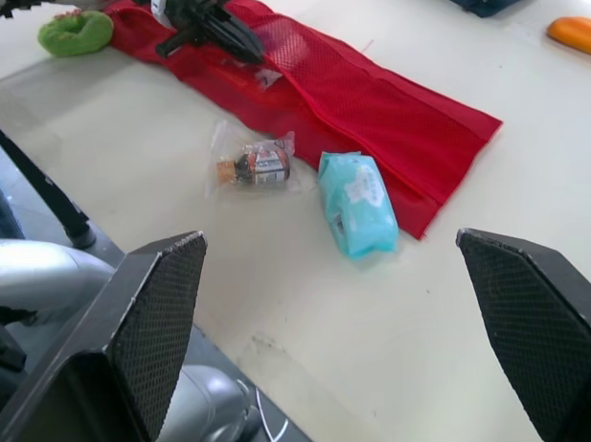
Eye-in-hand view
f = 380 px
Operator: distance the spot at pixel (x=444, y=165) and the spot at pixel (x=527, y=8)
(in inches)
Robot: Roughly 14.8 inches.
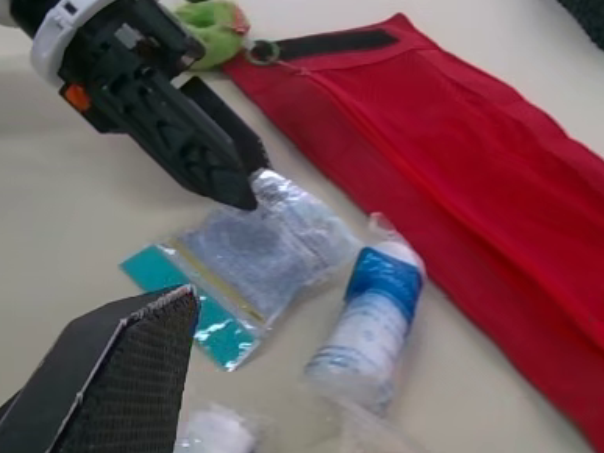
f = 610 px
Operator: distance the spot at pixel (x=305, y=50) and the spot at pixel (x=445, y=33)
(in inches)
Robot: Roughly 5.6 inches.
